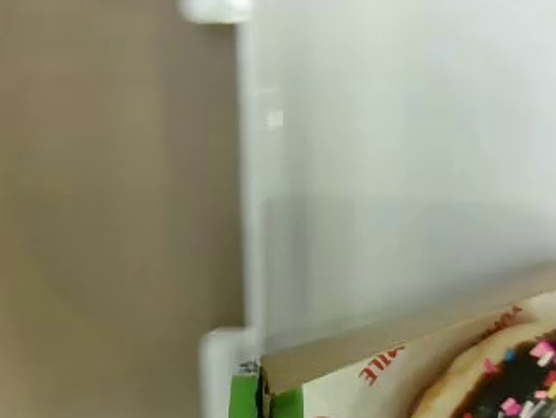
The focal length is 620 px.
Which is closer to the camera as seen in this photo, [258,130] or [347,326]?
[258,130]

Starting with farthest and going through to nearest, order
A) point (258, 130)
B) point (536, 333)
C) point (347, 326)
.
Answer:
point (347, 326) > point (258, 130) > point (536, 333)

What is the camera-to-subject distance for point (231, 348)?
0.201m

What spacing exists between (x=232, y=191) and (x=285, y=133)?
29mm

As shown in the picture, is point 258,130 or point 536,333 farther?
point 258,130

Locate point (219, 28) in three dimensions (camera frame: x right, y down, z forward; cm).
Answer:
(-1.8, -5.8, 19.2)

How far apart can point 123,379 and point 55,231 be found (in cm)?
6.5

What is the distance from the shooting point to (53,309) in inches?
8.78

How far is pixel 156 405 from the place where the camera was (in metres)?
0.235

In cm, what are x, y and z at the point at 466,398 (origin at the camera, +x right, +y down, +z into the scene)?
(5.2, 5.1, 15.8)

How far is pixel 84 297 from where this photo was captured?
22.1 centimetres

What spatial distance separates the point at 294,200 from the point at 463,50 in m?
0.073

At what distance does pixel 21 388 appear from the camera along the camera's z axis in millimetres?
234

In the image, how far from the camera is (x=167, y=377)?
23.1cm

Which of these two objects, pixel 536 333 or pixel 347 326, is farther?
pixel 347 326

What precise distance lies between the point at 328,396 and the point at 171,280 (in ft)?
0.265

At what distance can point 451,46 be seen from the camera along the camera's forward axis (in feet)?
0.615

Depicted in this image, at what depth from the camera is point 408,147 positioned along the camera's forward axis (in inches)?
7.76

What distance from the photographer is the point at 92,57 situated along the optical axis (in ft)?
0.639

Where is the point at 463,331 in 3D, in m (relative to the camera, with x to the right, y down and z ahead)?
(0.055, 0.035, 0.174)

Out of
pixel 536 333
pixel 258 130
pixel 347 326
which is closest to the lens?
pixel 536 333

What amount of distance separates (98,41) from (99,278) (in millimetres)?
85

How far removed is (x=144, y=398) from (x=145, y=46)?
0.135 m
